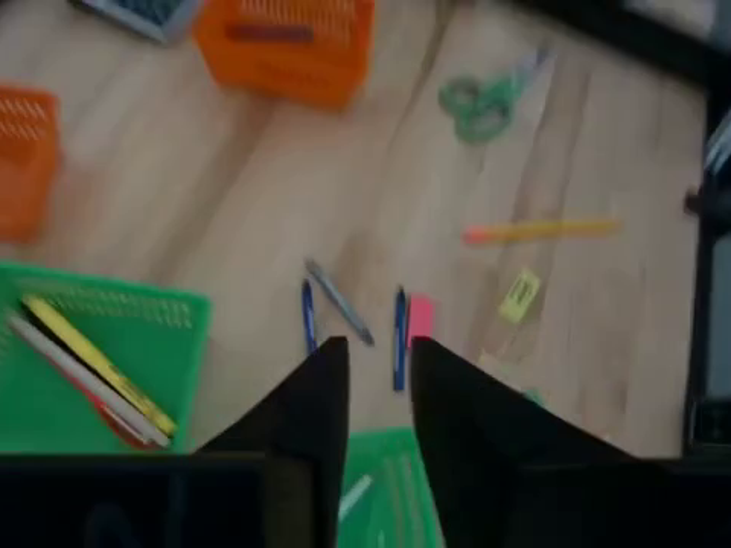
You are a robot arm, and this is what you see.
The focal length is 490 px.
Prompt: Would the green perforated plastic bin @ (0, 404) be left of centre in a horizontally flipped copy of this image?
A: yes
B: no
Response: B

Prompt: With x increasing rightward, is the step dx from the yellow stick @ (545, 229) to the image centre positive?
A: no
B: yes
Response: A

